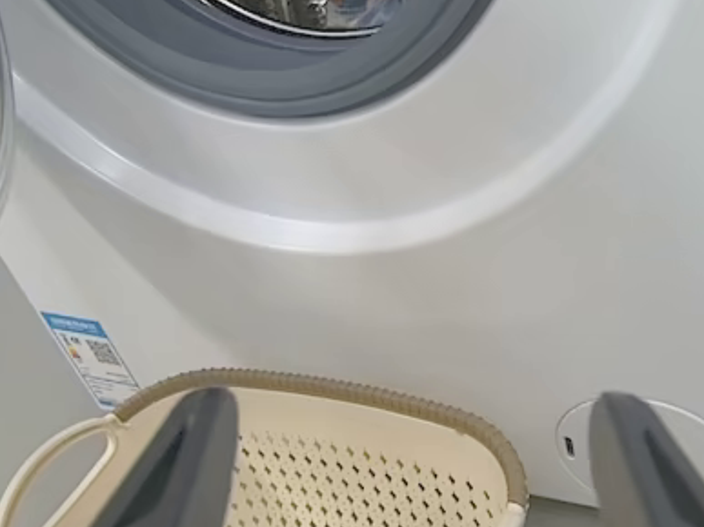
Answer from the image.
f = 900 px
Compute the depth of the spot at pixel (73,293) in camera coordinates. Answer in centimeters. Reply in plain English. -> Relative to the camera, the spot at pixel (73,293) sits at a depth of 63.6 cm.
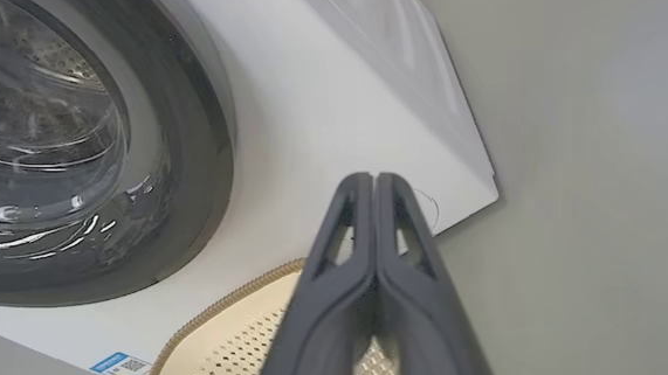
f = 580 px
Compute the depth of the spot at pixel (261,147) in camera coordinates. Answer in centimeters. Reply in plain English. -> Relative to the camera, the spot at pixel (261,147) sits at a depth of 52.4 cm.
